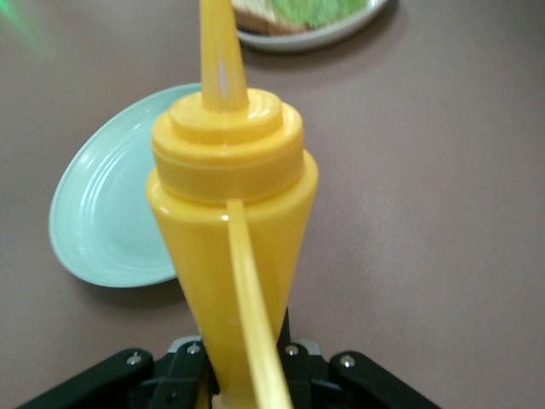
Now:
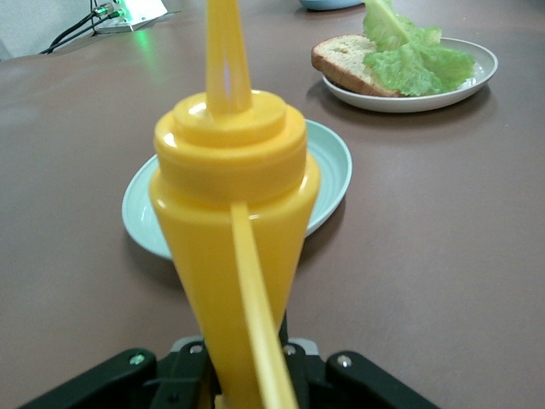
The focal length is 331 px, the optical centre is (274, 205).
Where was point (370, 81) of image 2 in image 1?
[274, 16]
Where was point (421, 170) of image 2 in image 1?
[347, 111]
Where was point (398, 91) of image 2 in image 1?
[305, 22]
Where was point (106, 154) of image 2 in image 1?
[10, 172]
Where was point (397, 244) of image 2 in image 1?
[337, 201]
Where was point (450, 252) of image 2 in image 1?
[387, 196]
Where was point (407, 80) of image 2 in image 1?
[312, 6]
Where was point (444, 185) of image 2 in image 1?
[370, 123]
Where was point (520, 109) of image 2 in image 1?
[430, 15]
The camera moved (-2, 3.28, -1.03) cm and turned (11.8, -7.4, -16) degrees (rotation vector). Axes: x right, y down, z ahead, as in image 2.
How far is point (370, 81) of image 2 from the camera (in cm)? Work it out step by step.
In image 1: (274, 16)
Lens distortion: small
Corrected for the turn = (274, 16) rotated by (-11.8, 7.4, 16) degrees = (354, 107)
Parallax in y = 107 - 81 = 26 px
Pixels from centre = 107 - 205 = -98 px
Depth = (focal length · move down - pixels from centre · move ahead) / parallax = (331 · 3.28 - (-98) · (-1.03)) / 26 = (1085.68 - 100.94) / 26 = 984.74 / 26 = 37.9 cm
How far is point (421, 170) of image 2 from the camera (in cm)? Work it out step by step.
In image 1: (347, 111)
Lens distortion: small
Corrected for the turn = (347, 111) rotated by (-11.8, 7.4, 16) degrees = (404, 208)
Parallax in y = 208 - 170 = 38 px
Pixels from centre = 208 - 205 = 3 px
Depth = (focal length · move down - pixels from centre · move ahead) / parallax = (331 · 3.28 - 3 · (-1.03)) / 38 = (1085.68 - (-3.09)) / 38 = 1088.77 / 38 = 28.7 cm
